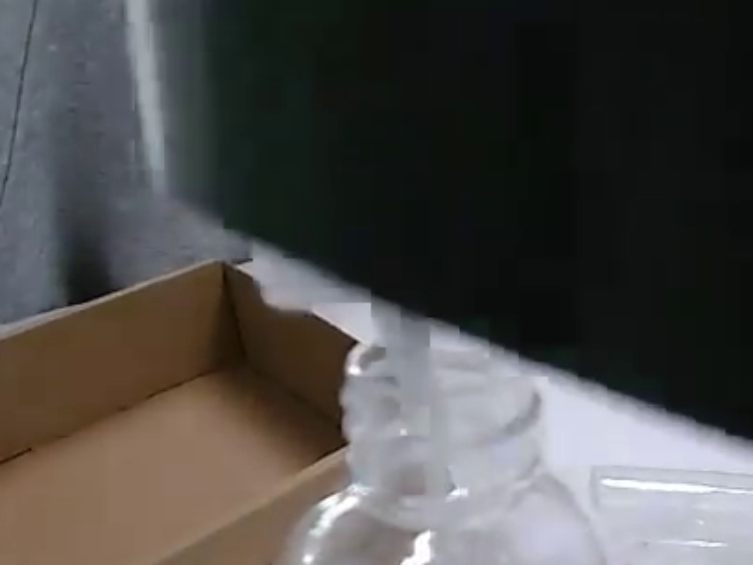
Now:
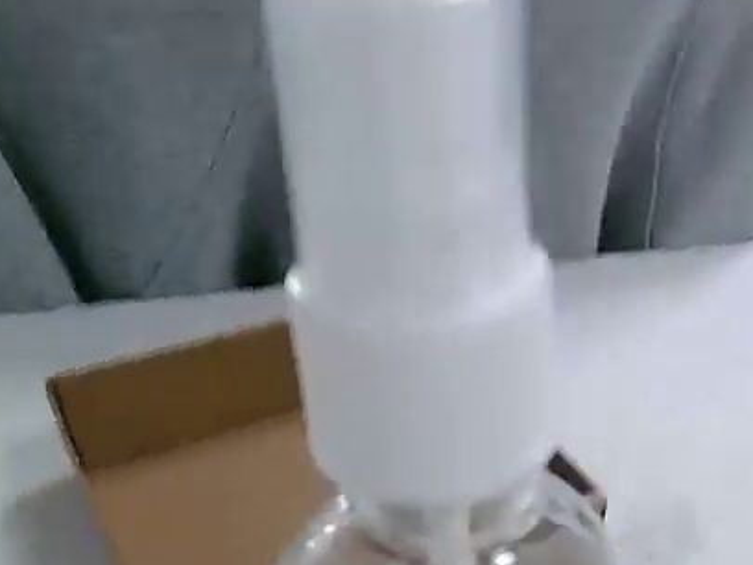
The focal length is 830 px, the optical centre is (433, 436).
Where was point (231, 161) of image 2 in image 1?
[29, 158]
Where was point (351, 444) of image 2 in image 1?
moved
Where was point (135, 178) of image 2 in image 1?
out of view
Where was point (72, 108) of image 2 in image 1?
out of view
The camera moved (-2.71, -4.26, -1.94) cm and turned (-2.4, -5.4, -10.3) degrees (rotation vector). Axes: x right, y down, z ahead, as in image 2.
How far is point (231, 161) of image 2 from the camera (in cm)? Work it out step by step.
Match in image 1: (29, 158)
Lens distortion: small
Corrected for the turn = (29, 158) rotated by (2.4, 5.4, 10.3) degrees = (173, 70)
Disparity in y = 70 − 161 = -91 px
Pixels from centre = 70 − 436 = -366 px
Depth = (focal length × move down − pixels from centre × move ahead) / disparity = (830 × (-4.26) − (-366) × (-1.94)) / (-91) = (-3535.8 − 710.04) / (-91) = -4245.84 / (-91) = 46.7 cm
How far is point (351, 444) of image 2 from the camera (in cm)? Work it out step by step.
Match in image 1: it moved, so can't triangulate
Depth ≈ 8.1 cm
